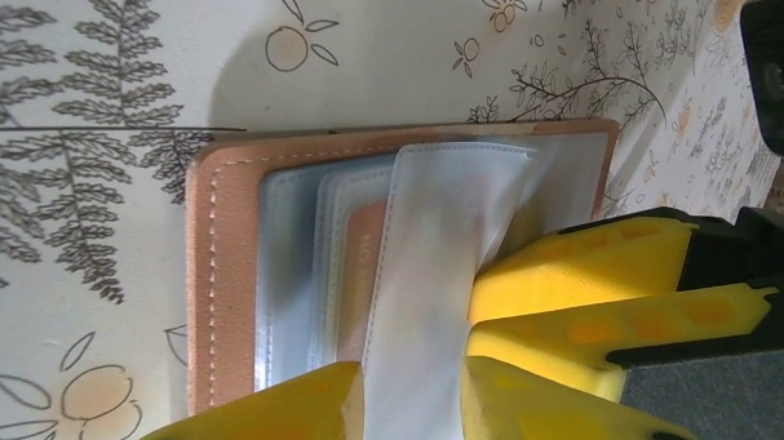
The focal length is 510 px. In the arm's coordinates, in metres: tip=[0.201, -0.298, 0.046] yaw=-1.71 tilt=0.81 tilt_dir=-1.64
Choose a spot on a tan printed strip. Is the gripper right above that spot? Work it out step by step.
Tan printed strip: pixel (362, 276)
Where the gripper would land: (332, 329)
Error right in the image ≈ 0.009 m
Error up in the image ≈ 0.009 m
Image right, in the arm's axes = (cos(yaw), sin(yaw)) = (cos(-1.71), sin(-1.71)) = (-0.139, -0.990)
Image up, in the arm's axes = (-sin(yaw), cos(yaw)) = (0.990, -0.139)
Move = error right × image right + error up × image up = 0.009 × (-0.139, -0.990) + 0.009 × (0.990, -0.139) = (0.008, -0.010) m
Goal = tip + move = (0.201, -0.298) + (0.008, -0.010) = (0.209, -0.308) m
Length of the move = √(0.008² + (-0.010)²) = 0.013 m
Lined up (within 0.02 m)? 0.013 < 0.02, so yes
